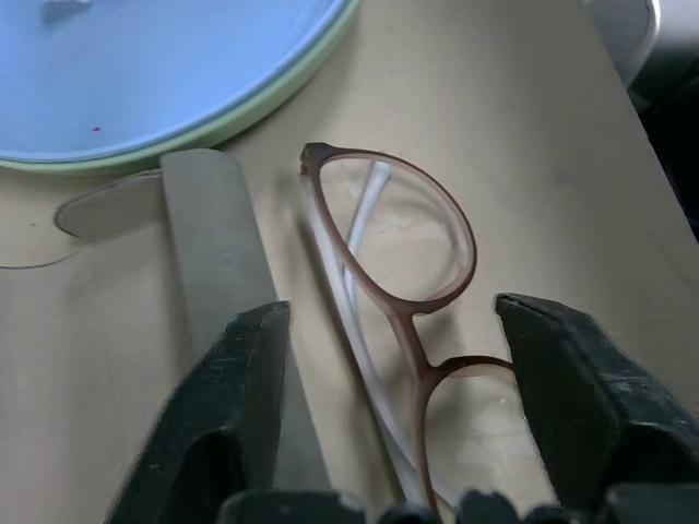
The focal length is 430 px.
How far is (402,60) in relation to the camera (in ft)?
0.46

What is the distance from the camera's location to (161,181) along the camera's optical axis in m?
0.12

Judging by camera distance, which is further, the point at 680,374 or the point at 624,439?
the point at 680,374

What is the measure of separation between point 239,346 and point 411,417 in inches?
2.08

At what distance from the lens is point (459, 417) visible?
109 mm

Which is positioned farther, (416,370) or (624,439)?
(416,370)

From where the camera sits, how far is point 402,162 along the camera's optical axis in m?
0.13

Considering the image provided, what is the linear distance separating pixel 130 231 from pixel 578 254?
13.1 centimetres

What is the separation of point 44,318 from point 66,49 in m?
0.11

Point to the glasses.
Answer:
(398, 272)

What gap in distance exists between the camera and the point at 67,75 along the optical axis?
0.16 metres

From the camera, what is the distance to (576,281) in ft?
0.38

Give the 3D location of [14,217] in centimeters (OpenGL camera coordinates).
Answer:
(-11.1, 1.6, -14.1)

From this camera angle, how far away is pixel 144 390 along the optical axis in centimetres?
11.8

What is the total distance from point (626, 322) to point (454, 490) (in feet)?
0.20

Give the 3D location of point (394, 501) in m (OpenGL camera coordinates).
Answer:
(0.011, -0.059, -0.106)

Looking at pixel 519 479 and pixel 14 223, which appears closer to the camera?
pixel 519 479

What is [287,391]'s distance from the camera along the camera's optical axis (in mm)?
103

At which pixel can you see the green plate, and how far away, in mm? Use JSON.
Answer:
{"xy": [274, 104], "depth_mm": 137}
